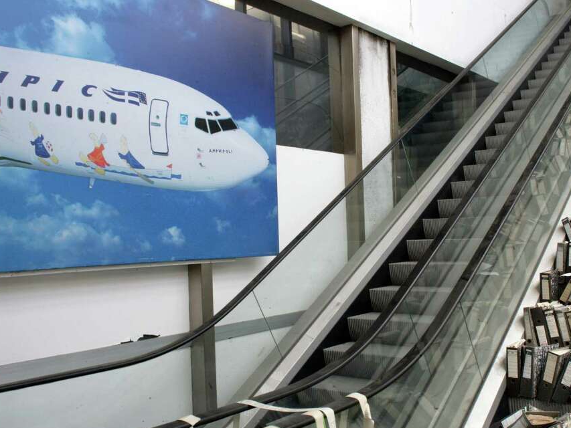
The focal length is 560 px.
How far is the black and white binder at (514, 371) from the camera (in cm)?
316.6
